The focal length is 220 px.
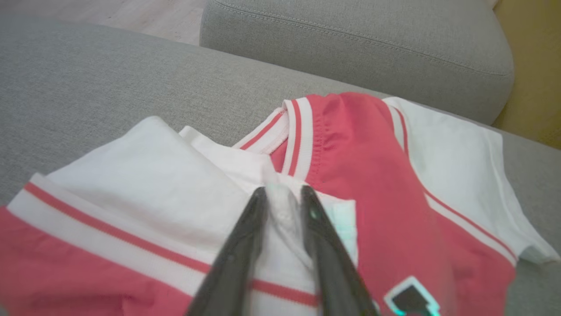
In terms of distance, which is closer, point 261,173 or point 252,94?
point 261,173

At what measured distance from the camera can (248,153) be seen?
0.124m

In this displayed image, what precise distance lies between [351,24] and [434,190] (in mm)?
309

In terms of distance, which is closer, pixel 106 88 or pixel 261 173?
pixel 261 173

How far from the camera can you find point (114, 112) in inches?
6.10

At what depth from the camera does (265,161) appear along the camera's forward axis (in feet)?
0.392

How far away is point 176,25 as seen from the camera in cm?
89.4

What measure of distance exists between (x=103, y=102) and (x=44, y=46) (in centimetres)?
13.6

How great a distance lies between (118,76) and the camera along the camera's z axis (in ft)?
0.586

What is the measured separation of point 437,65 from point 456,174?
0.920 feet

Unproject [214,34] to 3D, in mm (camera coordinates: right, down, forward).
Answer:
(-114, -244, 368)

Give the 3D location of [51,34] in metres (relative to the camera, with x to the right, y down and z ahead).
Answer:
(-0.251, -0.156, 0.219)

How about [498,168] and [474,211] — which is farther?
[498,168]

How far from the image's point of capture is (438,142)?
0.490 feet

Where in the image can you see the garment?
(372, 175)

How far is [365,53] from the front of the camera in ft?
1.079

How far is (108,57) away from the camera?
0.194 metres

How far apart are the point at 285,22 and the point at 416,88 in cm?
23.2
